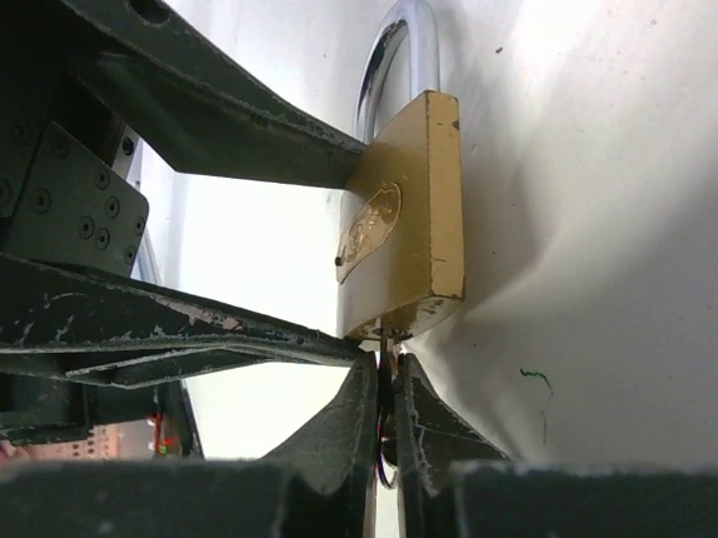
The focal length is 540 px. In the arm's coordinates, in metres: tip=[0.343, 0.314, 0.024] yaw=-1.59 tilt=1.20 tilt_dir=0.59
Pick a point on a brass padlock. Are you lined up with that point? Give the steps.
Brass padlock: at (398, 262)
Spot straight below the gripper: (438, 358)
Offset right in the image: about 0.023 m (measured in the arm's xy plane; from this camera angle, the point appears left of the landing spot)
Offset up in the image: about 0.026 m
Image right, in the arm's axes = (cos(yaw), sin(yaw)) = (cos(-1.59), sin(-1.59)) = (-0.019, -1.000)
Image up, in the arm's axes = (-sin(yaw), cos(yaw)) = (1.000, -0.019)
Move = offset right * image right + offset up * image up = 0.023 * (-0.019, -1.000) + 0.026 * (1.000, -0.019) = (0.026, -0.023) m
Target = tip + move = (0.343, 0.314) + (0.026, -0.023) = (0.369, 0.291) m
Length of the move = sqrt(0.026^2 + (-0.023)^2) = 0.035 m
Lined up (within 0.02 m)? 0.035 >= 0.02, so no
